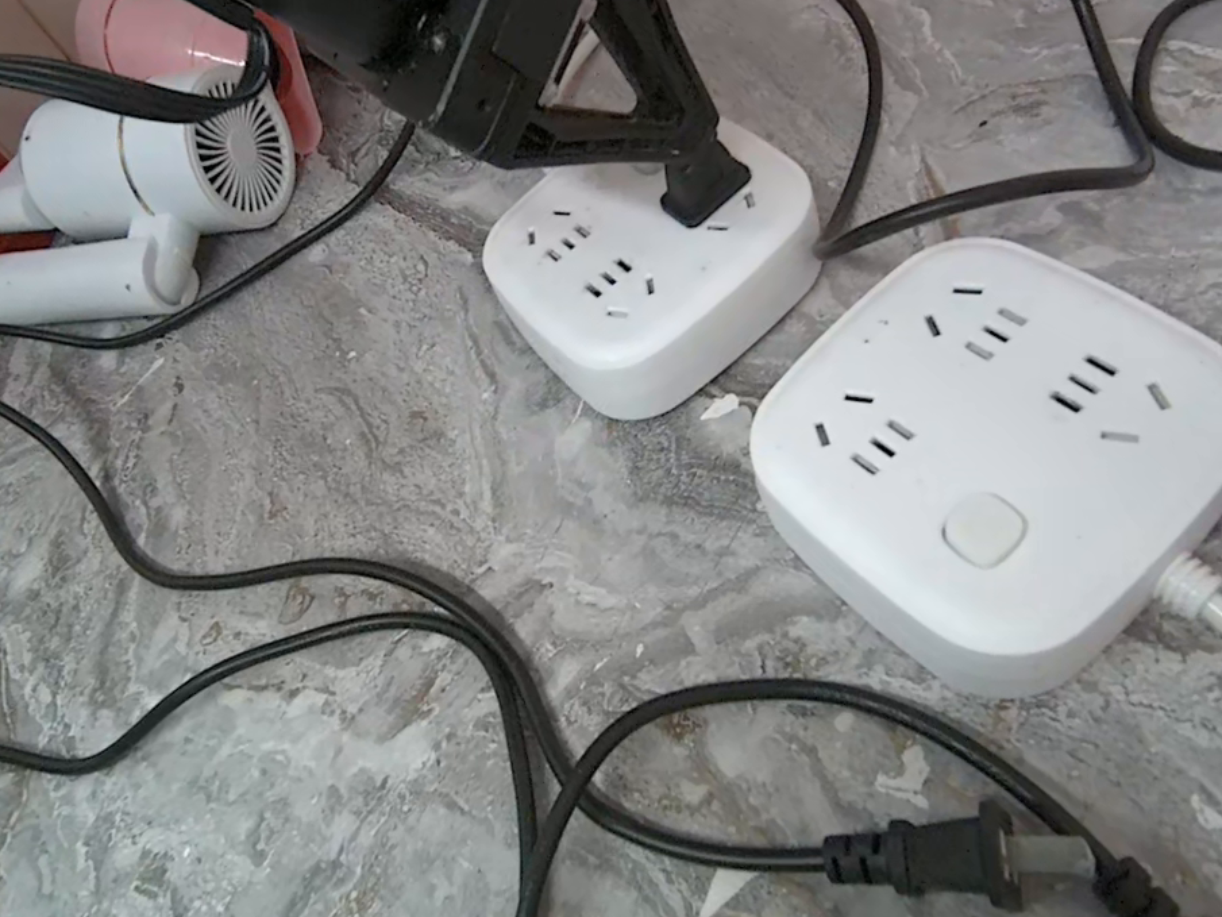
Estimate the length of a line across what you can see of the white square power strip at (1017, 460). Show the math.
Physical span ≈ 9.9 cm
Edges: (847, 312), (1155, 580)
Span in the image = sqrt((1155 - 847)^2 + (580 - 312)^2) = 408 px
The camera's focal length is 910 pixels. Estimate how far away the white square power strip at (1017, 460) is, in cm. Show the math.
Distance from the camera = focal length * physical span / span in the image = 910 * 9.9 / 408 = 22.1 cm
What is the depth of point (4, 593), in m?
0.365
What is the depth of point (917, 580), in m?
0.211
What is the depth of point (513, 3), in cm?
18.4
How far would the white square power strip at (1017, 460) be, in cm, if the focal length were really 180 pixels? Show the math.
Distance from the camera = focal length * physical span / span in the image = 180 * 9.9 / 408 = 4.4 cm
